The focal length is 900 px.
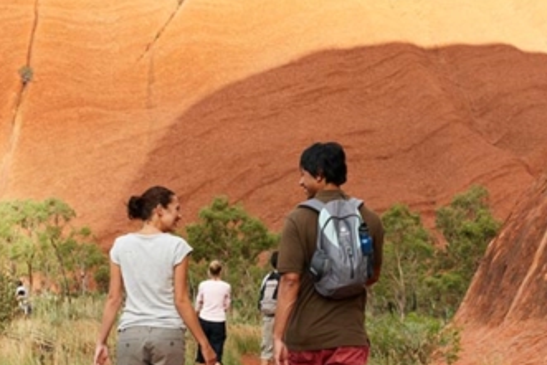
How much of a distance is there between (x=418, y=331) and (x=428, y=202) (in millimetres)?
30042

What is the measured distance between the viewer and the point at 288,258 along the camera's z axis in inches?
192

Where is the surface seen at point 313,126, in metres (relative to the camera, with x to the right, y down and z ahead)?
(2.03, -2.88, 46.59)

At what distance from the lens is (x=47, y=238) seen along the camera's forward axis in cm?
3649

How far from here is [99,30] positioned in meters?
53.0

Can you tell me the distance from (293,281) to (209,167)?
4004 cm

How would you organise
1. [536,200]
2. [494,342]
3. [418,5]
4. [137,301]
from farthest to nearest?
[418,5]
[536,200]
[494,342]
[137,301]

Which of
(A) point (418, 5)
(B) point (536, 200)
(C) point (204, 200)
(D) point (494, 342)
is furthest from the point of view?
(A) point (418, 5)

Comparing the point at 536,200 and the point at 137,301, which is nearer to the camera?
the point at 137,301

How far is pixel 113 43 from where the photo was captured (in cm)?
5230

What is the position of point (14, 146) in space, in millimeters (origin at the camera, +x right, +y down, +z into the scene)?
(-14098, -1977, 48626)

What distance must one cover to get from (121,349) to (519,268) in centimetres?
990

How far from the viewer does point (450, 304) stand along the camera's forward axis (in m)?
33.8

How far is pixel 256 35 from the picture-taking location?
51.2m

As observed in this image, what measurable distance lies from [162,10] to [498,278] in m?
41.3

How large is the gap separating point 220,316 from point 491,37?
154 ft

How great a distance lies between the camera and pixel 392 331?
14.3 meters

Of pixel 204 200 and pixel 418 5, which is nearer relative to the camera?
pixel 204 200

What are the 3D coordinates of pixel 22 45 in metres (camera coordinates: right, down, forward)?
(-14.51, -7.92, 51.90)

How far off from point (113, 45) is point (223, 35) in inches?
259

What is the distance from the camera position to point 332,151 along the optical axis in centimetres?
513

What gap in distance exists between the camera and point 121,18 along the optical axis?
2094 inches

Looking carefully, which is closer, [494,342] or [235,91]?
[494,342]
